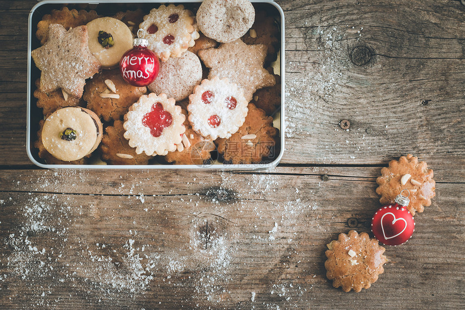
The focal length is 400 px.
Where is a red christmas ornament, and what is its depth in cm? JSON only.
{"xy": [139, 64], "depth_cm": 31.4}
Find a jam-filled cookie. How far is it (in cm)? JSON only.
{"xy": [72, 133], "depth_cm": 32.8}
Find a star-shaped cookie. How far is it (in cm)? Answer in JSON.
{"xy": [239, 65], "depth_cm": 35.7}
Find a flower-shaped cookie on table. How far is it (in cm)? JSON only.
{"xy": [408, 182], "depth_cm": 38.1}
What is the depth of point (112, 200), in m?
0.393
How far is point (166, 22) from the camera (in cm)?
34.4
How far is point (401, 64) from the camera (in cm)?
39.5
